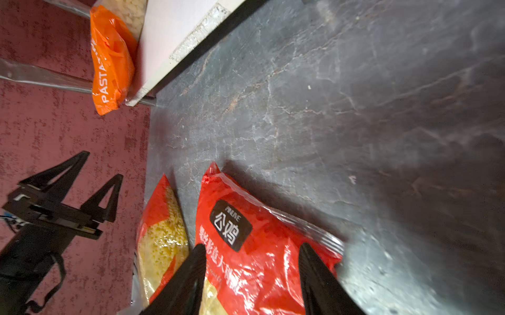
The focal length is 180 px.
Prompt: Depth from the camera, the bag located at column 162, row 239 as reference: is the red spaghetti pack located at column 251, row 236 closer or farther?
Response: closer

Prompt: Taking the bag located at column 162, row 239 as the fixed target, in which direction, right or left, must the red spaghetti pack located at column 251, row 236 travel within the frame?
Response: left

